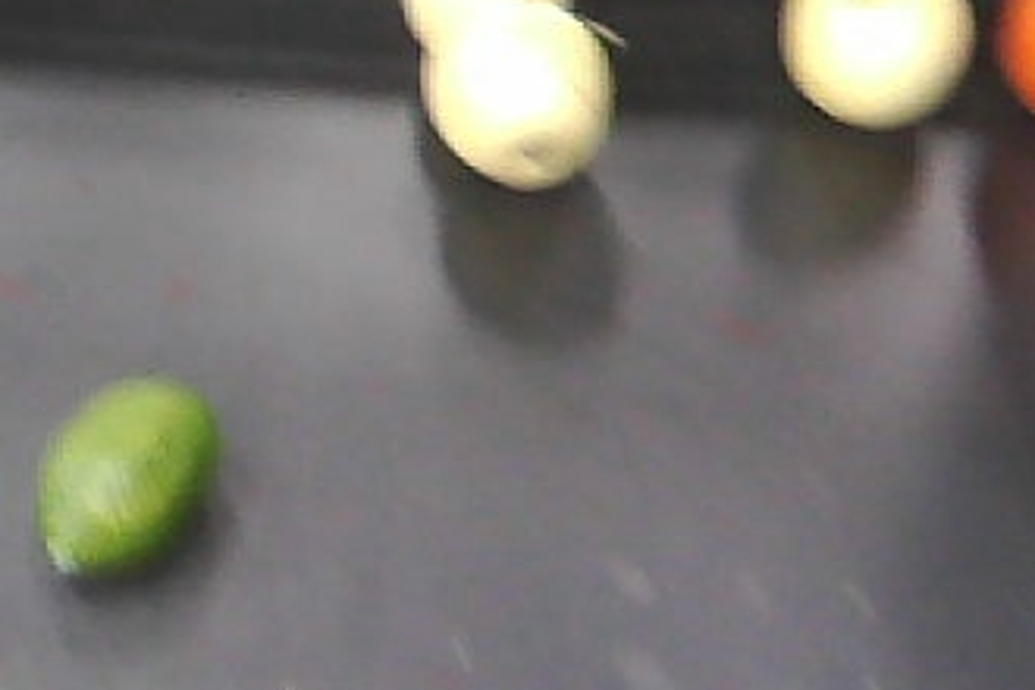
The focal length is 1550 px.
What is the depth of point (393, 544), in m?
0.585
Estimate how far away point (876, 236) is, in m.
0.721
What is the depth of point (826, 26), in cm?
73.9
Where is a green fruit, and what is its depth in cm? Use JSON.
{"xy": [130, 475], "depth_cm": 54.9}
